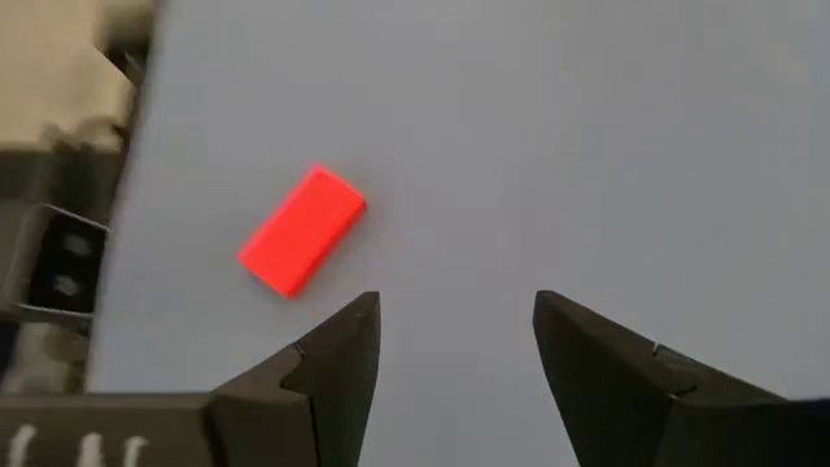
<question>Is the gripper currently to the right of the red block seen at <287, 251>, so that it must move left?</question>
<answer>Yes.</answer>
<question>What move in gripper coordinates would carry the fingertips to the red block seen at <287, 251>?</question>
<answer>2.9 inches left, 0.9 inches down, 3.7 inches forward.</answer>
